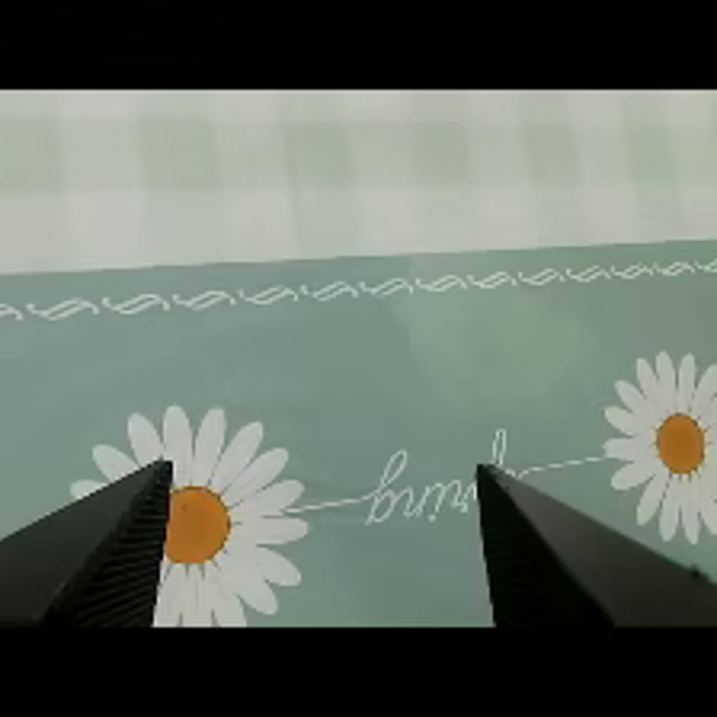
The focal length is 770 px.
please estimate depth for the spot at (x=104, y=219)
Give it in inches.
roughly 15.1 inches
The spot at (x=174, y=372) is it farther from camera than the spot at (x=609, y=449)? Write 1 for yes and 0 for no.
0
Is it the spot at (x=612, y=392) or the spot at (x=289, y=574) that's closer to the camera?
the spot at (x=289, y=574)
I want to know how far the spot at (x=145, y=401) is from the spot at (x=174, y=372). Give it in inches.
roughly 0.8 inches
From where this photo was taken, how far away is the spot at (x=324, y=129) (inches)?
roughly 16.9 inches
